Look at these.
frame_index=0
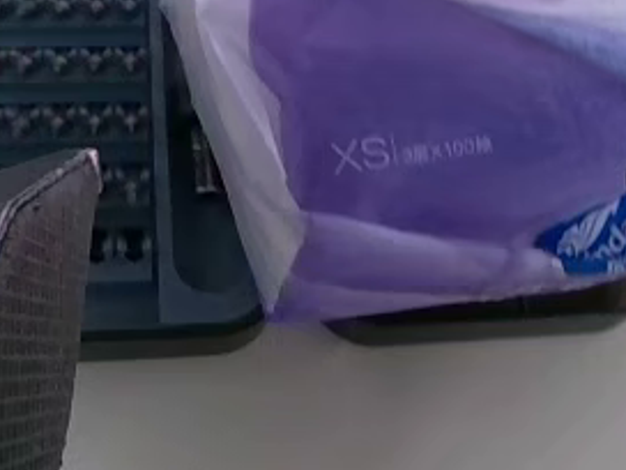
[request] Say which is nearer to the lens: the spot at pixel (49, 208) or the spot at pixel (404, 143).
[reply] the spot at pixel (49, 208)
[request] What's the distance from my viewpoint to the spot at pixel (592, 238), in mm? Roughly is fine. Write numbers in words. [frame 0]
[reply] one hundred sixty-seven millimetres
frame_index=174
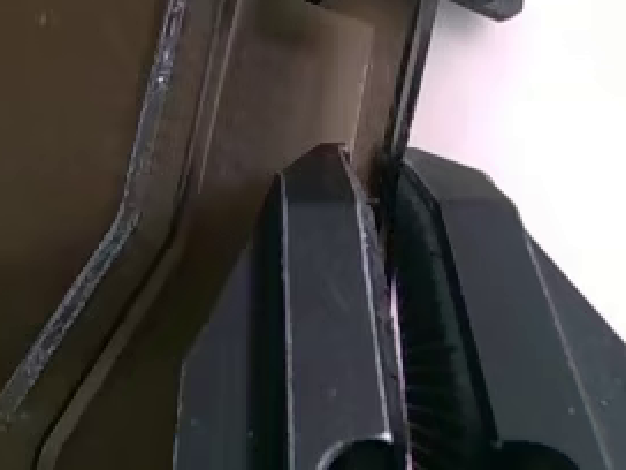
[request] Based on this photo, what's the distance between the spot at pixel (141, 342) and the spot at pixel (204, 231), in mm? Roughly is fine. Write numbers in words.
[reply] thirteen millimetres
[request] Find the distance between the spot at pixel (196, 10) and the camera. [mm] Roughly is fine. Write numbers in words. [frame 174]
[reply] ninety-nine millimetres
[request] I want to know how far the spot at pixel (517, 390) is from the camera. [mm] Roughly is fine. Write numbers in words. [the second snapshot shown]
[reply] sixty-five millimetres
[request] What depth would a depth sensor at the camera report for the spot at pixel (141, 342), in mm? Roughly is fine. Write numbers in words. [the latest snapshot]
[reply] ninety-two millimetres
